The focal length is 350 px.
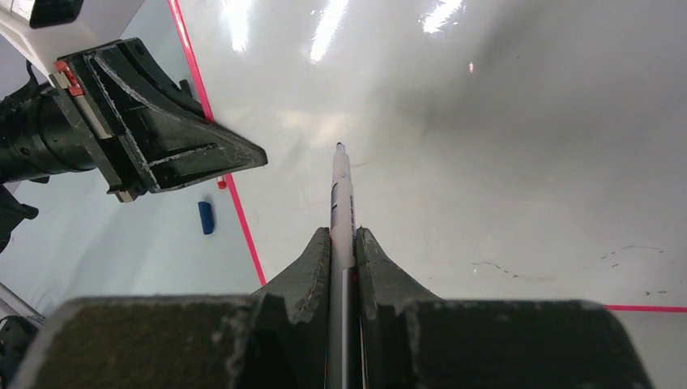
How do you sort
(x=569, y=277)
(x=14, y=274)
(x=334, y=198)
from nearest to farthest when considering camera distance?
(x=334, y=198), (x=569, y=277), (x=14, y=274)

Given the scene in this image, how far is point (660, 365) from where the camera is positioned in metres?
0.29

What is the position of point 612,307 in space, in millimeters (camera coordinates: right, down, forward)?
(222, 93, 287)

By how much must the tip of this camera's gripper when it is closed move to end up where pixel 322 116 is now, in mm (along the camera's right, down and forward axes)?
(-16, -74, 98)

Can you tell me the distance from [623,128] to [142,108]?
320mm

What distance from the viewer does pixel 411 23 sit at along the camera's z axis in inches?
8.75

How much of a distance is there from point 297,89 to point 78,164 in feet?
0.54

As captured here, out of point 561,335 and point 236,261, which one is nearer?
point 561,335

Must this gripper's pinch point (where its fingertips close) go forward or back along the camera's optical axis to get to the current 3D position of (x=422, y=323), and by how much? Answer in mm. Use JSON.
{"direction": "back", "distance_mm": 113}

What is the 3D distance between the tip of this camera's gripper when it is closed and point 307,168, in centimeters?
12.9

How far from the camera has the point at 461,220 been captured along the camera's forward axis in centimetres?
29.1

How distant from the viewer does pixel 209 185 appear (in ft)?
1.46

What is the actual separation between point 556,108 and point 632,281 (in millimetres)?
155

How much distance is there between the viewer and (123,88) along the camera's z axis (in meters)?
0.22

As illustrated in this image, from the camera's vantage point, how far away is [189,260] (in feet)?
1.39

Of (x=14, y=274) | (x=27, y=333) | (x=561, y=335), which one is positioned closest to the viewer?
(x=561, y=335)

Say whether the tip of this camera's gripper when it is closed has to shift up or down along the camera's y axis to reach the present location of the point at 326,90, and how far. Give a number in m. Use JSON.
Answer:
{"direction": "up", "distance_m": 0.089}

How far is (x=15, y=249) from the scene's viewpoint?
485 millimetres

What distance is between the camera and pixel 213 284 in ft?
1.34

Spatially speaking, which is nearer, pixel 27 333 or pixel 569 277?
pixel 569 277

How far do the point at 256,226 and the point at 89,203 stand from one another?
0.33 m

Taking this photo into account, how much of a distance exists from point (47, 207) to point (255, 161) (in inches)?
17.10

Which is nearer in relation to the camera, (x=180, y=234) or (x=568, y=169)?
(x=568, y=169)

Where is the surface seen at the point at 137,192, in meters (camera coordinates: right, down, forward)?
(-0.150, -0.003, 0.248)

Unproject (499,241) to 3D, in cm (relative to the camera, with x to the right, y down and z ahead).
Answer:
(12.9, 3.9, 29.1)

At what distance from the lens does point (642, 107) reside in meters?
0.22

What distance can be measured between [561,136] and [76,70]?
1.027 ft
